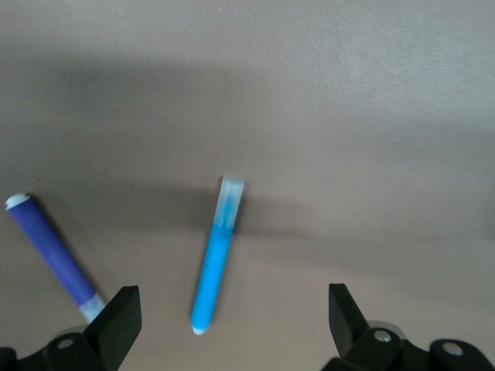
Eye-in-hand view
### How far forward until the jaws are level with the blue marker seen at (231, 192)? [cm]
7.1 centimetres along the approach axis.

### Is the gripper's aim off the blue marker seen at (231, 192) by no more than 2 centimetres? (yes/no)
No

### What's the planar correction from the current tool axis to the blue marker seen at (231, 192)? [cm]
You'd move 0.6 centimetres left and 3.8 centimetres up.

